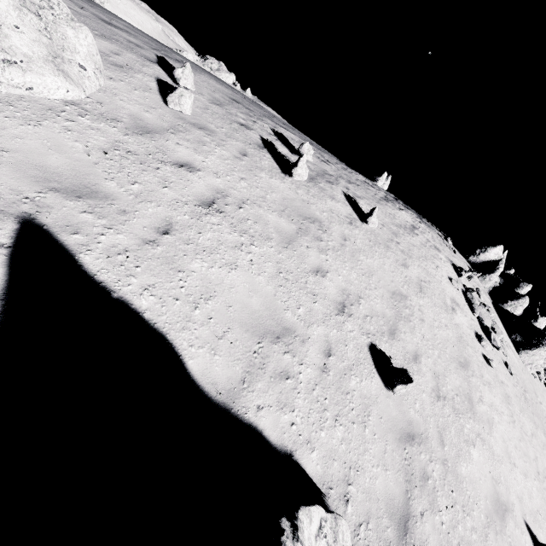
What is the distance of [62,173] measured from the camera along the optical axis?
14.5 ft

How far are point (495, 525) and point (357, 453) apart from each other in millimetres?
4995

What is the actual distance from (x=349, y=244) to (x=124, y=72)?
7.83 metres

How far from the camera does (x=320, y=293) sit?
266 inches

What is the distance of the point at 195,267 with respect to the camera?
16.2ft

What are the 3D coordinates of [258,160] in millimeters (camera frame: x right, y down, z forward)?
(-436, -3477, 8461)

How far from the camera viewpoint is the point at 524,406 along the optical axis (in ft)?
43.4

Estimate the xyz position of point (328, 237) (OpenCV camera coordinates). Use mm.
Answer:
(1725, -1093, 8430)

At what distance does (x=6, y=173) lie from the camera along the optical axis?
3.90 metres

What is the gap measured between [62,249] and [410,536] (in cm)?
747

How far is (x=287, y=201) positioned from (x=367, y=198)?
22.5 ft

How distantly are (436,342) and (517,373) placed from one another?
1112cm

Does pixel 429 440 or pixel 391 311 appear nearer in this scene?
pixel 429 440

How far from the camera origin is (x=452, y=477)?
6.48 meters

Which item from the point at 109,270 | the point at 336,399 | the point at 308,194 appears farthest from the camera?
the point at 308,194

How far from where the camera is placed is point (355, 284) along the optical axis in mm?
7934

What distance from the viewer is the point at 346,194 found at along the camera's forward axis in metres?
11.5

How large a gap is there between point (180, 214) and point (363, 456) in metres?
5.81

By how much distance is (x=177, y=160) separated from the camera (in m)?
6.21

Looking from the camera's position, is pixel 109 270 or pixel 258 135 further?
pixel 258 135

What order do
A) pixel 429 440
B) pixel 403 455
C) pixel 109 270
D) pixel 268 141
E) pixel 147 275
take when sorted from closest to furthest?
1. pixel 109 270
2. pixel 147 275
3. pixel 403 455
4. pixel 429 440
5. pixel 268 141

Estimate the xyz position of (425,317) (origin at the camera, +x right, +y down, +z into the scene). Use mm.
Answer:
(5552, 1633, 9953)

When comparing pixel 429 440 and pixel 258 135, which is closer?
pixel 429 440
